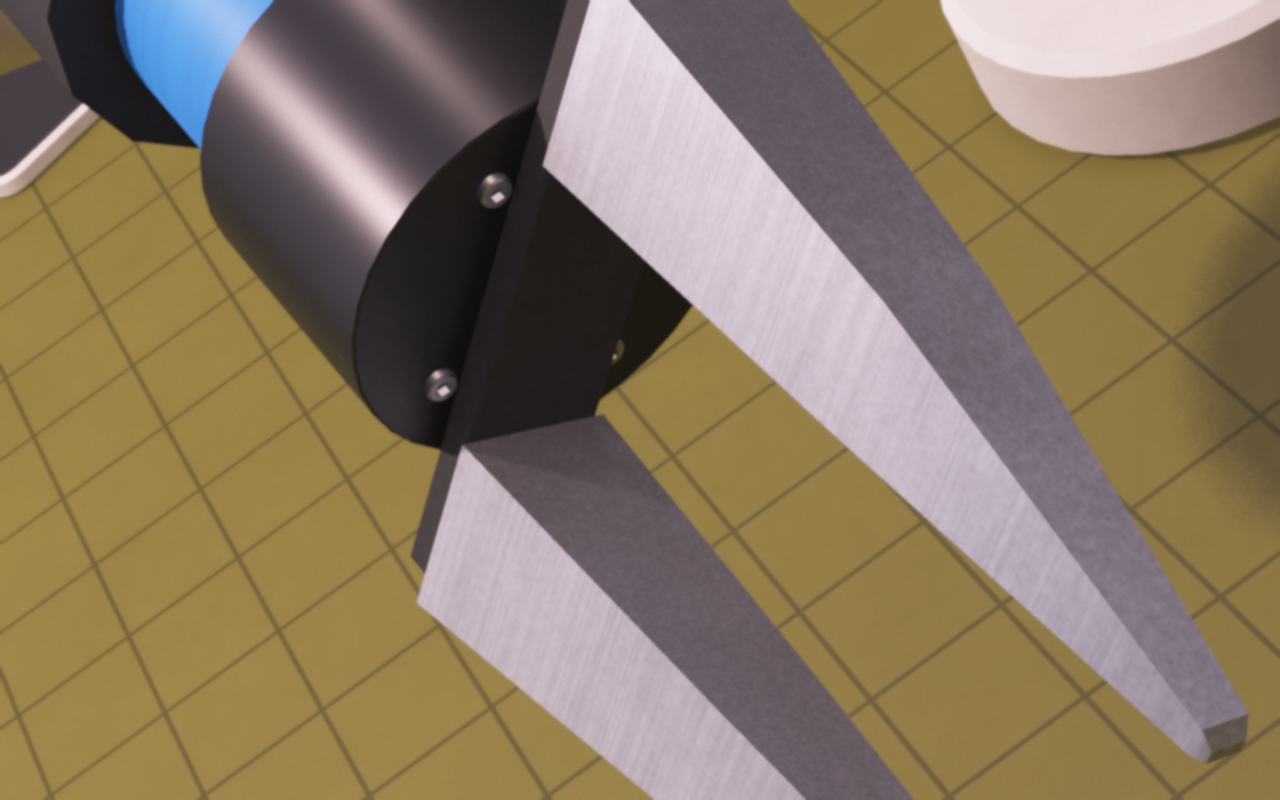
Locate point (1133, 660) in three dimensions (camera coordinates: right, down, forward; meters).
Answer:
(0.056, 0.030, 0.327)

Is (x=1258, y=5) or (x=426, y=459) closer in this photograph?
(x=1258, y=5)

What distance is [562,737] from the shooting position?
675 millimetres

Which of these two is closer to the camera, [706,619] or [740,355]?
[706,619]

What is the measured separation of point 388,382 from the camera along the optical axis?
407 mm

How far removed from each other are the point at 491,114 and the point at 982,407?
0.087m

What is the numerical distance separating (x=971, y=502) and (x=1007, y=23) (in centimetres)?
40.1

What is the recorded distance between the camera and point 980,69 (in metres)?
0.737

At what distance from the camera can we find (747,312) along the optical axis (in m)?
0.363

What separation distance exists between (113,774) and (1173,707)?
46.1 centimetres

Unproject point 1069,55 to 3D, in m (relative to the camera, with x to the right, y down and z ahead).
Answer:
(0.105, -0.084, 0.704)

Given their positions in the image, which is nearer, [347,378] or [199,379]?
[347,378]

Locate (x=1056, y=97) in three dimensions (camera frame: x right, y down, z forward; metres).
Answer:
(0.103, -0.075, 0.714)

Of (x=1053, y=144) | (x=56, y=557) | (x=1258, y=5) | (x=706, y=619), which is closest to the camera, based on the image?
(x=706, y=619)

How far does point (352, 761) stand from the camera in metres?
0.701

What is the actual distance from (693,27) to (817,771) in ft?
0.324

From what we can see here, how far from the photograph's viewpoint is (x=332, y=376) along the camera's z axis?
81.1cm

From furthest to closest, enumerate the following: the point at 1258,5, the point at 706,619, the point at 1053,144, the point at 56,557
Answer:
the point at 56,557, the point at 1053,144, the point at 1258,5, the point at 706,619

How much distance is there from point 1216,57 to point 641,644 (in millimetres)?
346

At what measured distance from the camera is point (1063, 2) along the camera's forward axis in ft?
2.358

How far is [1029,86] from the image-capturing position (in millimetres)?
718

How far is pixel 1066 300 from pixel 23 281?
37.2 centimetres

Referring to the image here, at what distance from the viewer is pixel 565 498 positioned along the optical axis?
0.412 metres
